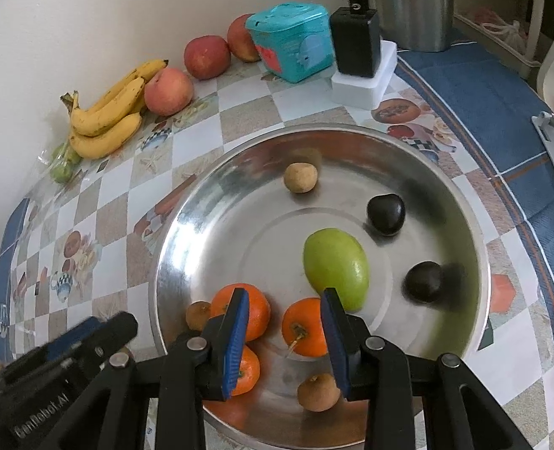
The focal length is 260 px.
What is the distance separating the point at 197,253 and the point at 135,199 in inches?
5.12

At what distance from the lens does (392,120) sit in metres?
0.217

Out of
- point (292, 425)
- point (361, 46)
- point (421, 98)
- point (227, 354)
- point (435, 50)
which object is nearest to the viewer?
point (227, 354)

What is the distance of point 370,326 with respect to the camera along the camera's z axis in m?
0.152

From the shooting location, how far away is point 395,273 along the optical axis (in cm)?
16.2

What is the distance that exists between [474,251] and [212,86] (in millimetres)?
370

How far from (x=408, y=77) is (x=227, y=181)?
239 millimetres

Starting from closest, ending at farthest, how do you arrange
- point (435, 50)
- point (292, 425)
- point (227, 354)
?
1. point (227, 354)
2. point (292, 425)
3. point (435, 50)

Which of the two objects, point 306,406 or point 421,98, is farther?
point 421,98

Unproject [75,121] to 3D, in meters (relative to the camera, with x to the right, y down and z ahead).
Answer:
(-0.335, -0.173, 0.305)

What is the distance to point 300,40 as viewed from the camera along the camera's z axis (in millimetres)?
225

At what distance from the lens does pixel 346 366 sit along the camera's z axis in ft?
0.217

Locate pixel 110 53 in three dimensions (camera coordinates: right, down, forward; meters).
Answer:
(-0.297, -0.305, 0.311)

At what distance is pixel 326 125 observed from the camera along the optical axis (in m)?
0.190

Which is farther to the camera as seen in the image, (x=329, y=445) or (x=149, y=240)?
(x=149, y=240)

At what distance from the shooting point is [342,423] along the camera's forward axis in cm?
11.8

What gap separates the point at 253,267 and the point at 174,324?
2.93 inches

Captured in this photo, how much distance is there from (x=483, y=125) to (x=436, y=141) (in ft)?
0.231

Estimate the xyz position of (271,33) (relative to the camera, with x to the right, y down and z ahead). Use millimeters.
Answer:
(-7, -201, 216)

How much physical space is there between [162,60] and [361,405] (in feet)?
1.557

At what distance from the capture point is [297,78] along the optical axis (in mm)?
270

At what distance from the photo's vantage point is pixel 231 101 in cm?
29.1

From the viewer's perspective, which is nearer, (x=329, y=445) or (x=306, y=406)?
(x=329, y=445)
